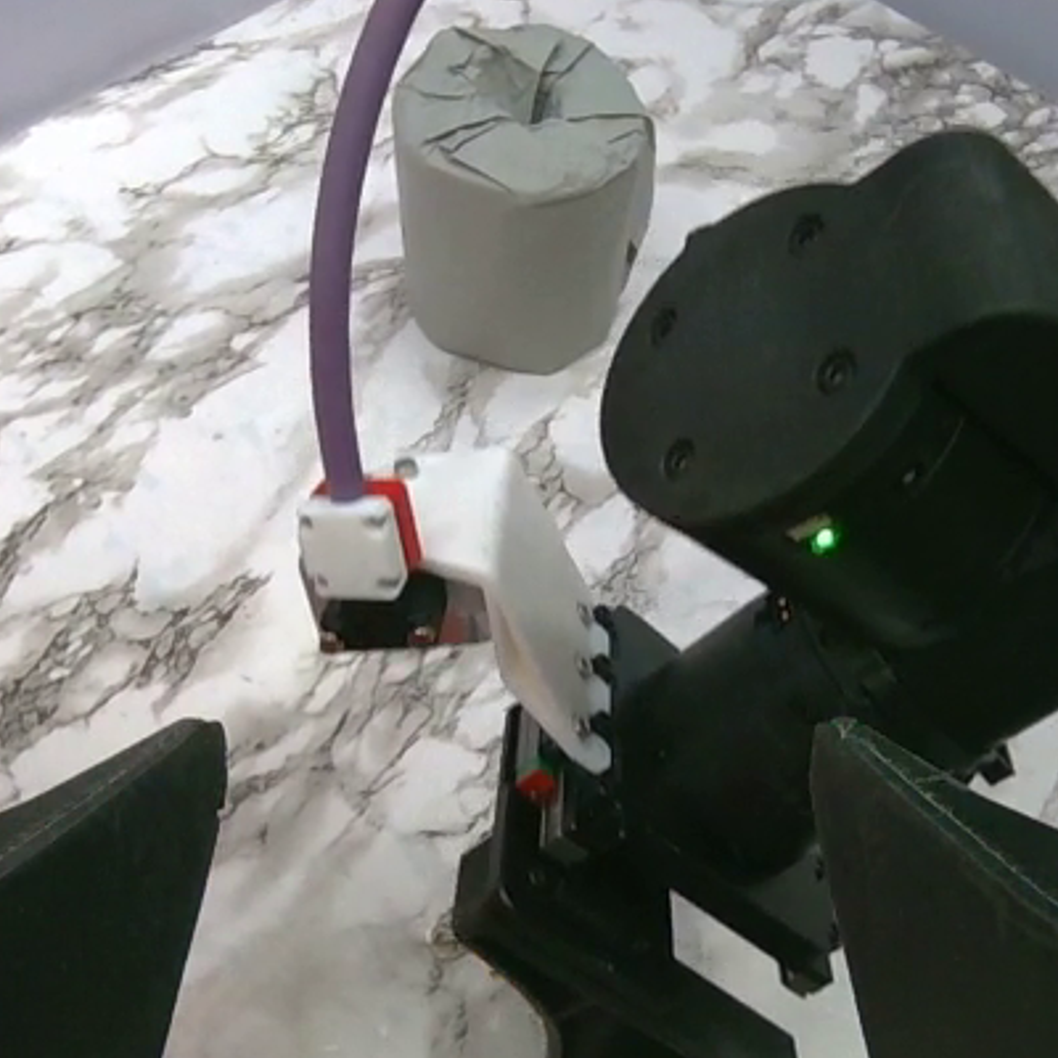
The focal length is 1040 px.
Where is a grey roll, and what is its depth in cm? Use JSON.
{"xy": [519, 125], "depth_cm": 41.5}
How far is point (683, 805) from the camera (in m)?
0.227
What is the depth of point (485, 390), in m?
0.501
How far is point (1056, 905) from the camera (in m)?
0.082
